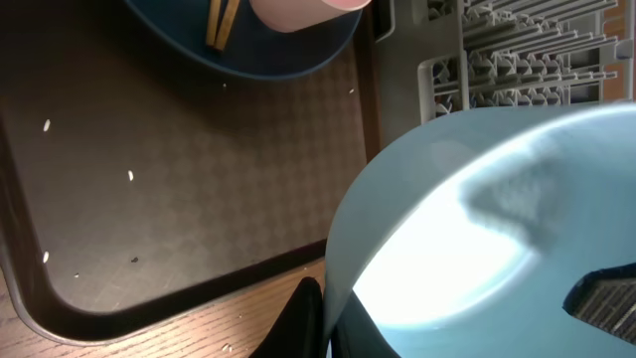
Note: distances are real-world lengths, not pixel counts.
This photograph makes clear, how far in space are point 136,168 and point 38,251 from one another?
0.07 m

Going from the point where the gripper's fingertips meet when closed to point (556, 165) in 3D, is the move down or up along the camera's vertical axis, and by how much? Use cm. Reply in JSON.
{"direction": "up", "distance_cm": 3.9}

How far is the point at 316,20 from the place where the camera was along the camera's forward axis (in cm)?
23.4

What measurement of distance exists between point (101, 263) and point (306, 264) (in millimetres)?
161

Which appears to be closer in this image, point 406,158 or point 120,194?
point 406,158

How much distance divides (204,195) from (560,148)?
22.3 centimetres

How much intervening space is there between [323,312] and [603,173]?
112 millimetres

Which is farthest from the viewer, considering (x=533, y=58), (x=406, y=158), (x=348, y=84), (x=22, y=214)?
(x=533, y=58)

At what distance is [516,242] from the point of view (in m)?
0.13

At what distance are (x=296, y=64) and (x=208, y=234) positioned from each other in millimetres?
149

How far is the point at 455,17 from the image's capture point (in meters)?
0.26

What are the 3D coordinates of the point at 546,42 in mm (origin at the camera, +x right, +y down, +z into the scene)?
(358, -218, 507)

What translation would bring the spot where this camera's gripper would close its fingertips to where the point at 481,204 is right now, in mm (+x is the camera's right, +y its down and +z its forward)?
(62, -24, 27)

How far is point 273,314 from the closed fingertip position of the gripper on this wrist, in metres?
0.22

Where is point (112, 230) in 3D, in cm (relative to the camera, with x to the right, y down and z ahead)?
(-14.1, 3.4, 21.7)

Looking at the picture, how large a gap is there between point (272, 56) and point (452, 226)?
0.20 metres

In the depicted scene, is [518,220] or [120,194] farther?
[120,194]

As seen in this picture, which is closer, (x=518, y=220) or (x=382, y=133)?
(x=518, y=220)

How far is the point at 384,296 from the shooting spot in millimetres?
129

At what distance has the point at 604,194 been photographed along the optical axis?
0.12 m

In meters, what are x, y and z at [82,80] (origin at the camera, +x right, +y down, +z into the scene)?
(-0.150, -0.063, 0.202)

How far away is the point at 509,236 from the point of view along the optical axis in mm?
131

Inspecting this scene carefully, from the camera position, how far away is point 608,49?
1.779 ft

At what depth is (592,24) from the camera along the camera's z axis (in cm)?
54.4

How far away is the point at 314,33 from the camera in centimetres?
26.8

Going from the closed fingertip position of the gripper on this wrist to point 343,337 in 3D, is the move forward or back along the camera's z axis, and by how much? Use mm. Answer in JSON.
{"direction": "back", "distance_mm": 33}

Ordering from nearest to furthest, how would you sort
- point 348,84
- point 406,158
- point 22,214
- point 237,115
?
point 406,158
point 22,214
point 237,115
point 348,84
